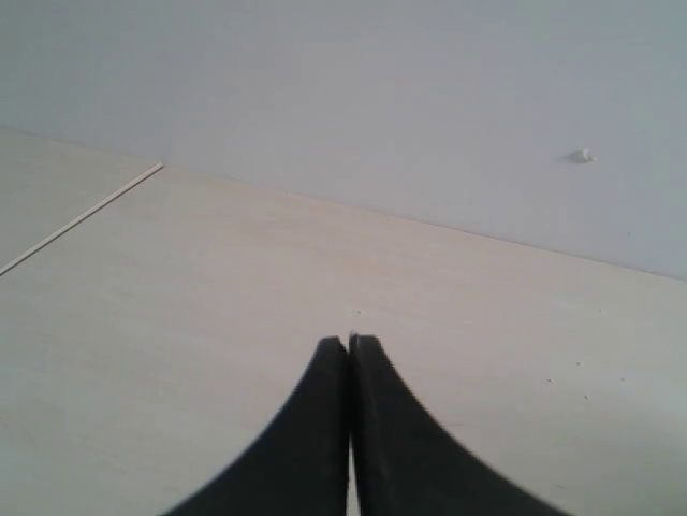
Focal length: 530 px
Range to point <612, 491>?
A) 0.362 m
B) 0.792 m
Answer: A)
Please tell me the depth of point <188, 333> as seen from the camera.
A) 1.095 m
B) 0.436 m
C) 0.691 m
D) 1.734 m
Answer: B)
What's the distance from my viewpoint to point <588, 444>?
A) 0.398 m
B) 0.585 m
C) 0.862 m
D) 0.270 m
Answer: A)
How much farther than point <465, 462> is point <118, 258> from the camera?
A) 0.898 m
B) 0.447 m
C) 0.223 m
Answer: B)
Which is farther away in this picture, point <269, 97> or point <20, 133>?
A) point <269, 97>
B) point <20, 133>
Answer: B)
